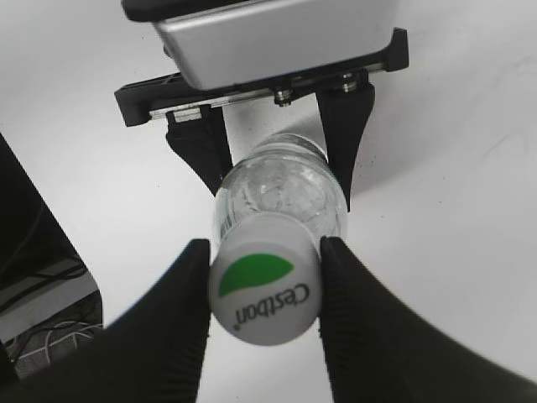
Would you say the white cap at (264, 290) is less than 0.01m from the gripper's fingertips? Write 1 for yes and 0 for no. 0
